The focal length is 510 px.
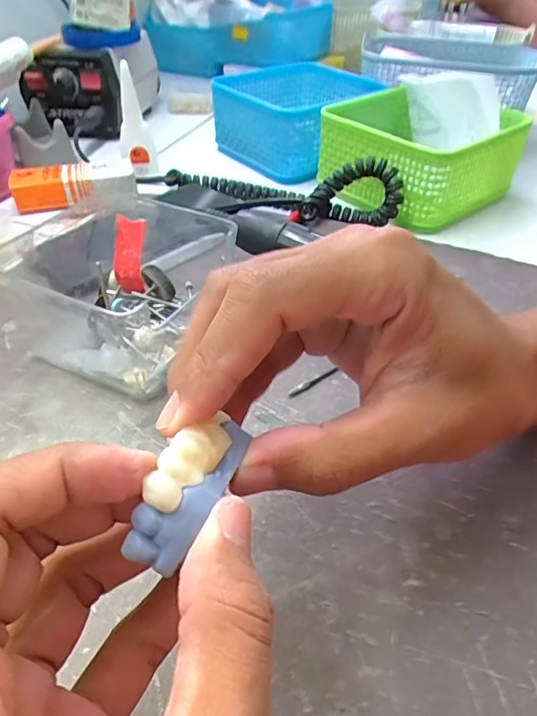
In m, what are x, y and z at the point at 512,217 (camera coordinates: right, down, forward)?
(0.212, -0.122, 0.442)

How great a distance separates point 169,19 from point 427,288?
74.8cm

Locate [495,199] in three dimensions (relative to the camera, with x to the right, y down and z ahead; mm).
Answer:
(195, -136, 437)

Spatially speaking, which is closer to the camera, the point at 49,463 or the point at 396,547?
the point at 49,463

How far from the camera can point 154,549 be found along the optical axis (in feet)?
0.399

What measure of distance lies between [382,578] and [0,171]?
16.59 inches

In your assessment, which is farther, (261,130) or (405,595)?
(261,130)

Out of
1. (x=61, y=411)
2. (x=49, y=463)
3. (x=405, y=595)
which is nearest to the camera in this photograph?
(x=49, y=463)

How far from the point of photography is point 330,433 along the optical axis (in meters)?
0.144

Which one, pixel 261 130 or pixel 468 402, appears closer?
pixel 468 402

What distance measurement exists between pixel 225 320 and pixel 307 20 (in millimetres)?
694

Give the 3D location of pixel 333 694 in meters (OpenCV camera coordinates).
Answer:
(0.021, 0.109, 0.165)

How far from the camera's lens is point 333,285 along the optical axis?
0.136 meters

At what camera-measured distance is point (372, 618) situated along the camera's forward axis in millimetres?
182

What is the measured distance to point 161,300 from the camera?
30.0 cm

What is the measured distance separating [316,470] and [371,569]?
8.0 centimetres

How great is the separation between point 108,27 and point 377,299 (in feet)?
1.670

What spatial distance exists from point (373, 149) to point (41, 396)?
11.67 inches

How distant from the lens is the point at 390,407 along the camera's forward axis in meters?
0.148

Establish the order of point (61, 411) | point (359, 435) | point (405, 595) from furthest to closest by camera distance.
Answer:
1. point (61, 411)
2. point (405, 595)
3. point (359, 435)

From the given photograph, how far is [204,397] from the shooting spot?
0.132 m

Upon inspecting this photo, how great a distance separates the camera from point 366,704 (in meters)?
0.163

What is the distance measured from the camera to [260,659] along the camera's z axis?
0.100 m
